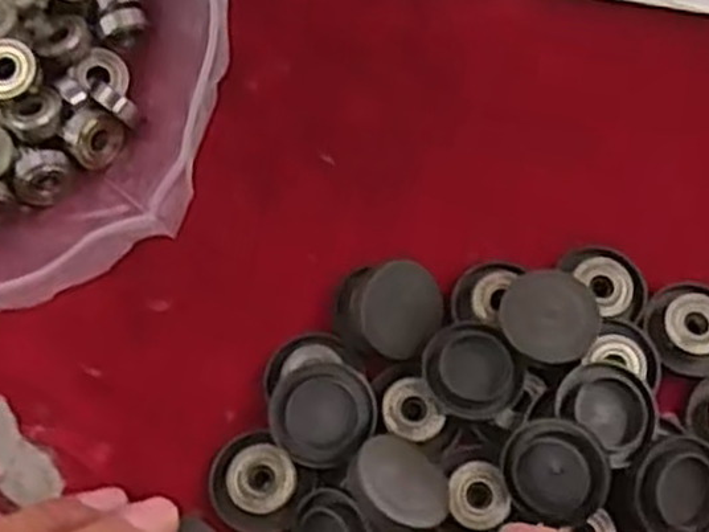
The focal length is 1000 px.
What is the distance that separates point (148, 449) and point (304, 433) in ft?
0.17

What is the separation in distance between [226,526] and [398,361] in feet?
0.25

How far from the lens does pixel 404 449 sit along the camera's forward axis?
1.029ft

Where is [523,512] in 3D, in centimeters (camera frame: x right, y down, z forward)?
(5.3, 7.7, 31.1)

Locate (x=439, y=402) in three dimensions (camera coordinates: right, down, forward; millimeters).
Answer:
(28, 44, 323)

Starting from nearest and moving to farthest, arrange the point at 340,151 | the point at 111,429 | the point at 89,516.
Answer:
1. the point at 89,516
2. the point at 111,429
3. the point at 340,151

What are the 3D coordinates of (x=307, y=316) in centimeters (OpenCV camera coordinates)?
(-1.6, 1.8, 35.0)

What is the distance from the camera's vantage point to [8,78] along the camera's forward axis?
13.95 inches

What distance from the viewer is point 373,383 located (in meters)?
0.33

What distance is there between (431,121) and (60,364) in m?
0.16

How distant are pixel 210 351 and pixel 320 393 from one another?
1.74 inches

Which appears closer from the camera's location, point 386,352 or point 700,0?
point 386,352

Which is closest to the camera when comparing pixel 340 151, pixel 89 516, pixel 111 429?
pixel 89 516

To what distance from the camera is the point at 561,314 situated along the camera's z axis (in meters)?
0.33

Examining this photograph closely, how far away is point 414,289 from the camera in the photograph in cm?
33.2

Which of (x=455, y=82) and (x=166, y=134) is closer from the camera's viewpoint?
(x=166, y=134)

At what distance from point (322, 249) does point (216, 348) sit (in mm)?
51

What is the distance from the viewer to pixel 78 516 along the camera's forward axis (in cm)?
30.2

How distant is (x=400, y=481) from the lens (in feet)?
1.00

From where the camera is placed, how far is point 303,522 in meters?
0.31

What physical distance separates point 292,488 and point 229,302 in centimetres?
7.0

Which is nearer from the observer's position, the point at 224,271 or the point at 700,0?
the point at 224,271

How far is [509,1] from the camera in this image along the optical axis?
0.40 metres
